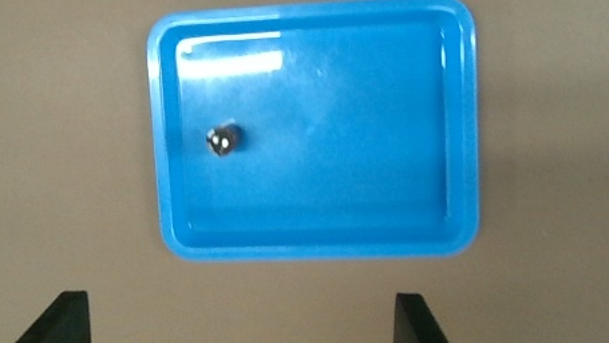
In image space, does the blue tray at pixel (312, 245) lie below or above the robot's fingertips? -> above
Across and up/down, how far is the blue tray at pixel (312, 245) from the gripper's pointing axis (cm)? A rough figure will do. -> right by 5 centimetres and down by 10 centimetres
